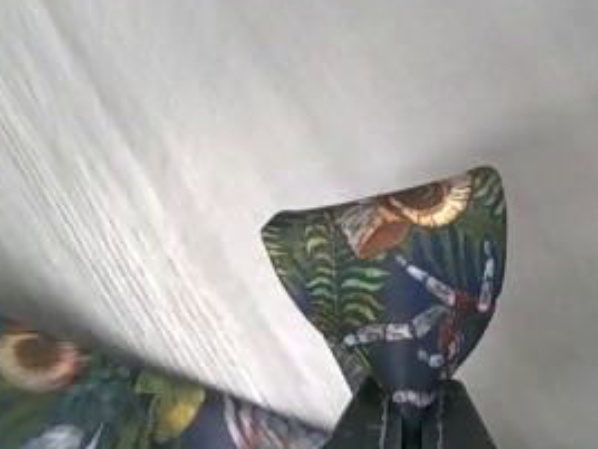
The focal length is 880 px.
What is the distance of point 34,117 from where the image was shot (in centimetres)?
23.1

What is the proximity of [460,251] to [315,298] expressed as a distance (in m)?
0.023

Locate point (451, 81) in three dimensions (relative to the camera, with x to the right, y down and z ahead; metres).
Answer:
(0.036, -0.034, 0.206)

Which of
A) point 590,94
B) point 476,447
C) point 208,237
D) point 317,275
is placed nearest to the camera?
point 476,447

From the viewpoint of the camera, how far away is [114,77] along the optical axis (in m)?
0.225

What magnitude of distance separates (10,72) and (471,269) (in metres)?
0.147

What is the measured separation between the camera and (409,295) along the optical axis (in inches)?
4.99

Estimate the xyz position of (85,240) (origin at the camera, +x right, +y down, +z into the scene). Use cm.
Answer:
(-5.2, 0.4, 22.9)

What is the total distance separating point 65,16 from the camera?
0.747ft

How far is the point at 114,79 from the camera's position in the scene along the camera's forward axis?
225mm

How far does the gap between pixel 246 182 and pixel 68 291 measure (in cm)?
5.4

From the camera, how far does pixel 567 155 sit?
20.1 centimetres

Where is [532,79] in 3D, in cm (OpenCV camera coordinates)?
(5.5, -3.4, 20.2)

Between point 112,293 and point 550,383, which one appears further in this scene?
point 112,293

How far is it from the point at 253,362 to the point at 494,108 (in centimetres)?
8.6

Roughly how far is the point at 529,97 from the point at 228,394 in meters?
0.104

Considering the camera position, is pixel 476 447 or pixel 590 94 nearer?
pixel 476 447

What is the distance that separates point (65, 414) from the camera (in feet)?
0.691

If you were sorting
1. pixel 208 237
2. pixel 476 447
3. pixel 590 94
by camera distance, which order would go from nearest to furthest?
pixel 476 447 < pixel 590 94 < pixel 208 237

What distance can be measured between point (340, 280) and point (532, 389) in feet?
0.309

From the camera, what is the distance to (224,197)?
220 millimetres

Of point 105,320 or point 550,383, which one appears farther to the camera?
point 105,320

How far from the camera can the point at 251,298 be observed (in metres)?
0.220
